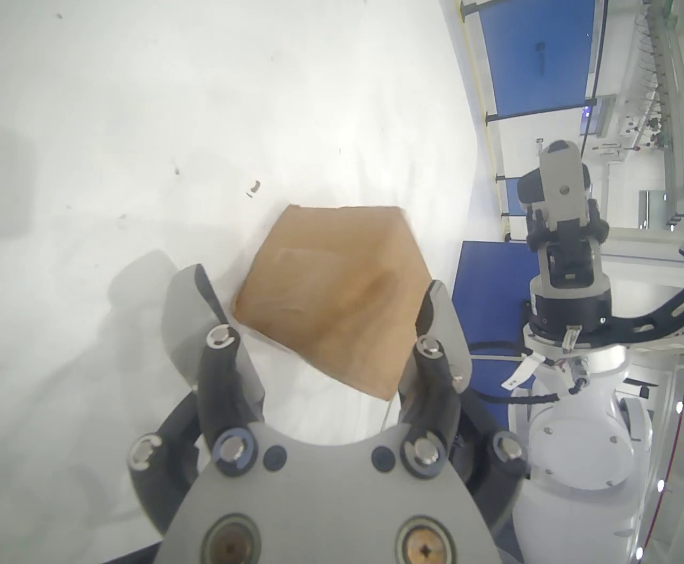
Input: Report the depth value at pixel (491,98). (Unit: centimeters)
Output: 296.8 cm.
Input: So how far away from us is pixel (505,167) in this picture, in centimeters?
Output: The camera is 386.4 cm from pixel (505,167).
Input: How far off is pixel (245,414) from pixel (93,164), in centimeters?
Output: That's roughly 11.0 cm.
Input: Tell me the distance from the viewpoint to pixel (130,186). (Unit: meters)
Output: I'd estimate 0.104 m.
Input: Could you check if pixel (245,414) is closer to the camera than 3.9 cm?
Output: Nope
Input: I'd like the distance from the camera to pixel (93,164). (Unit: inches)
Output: Roughly 3.7 in.
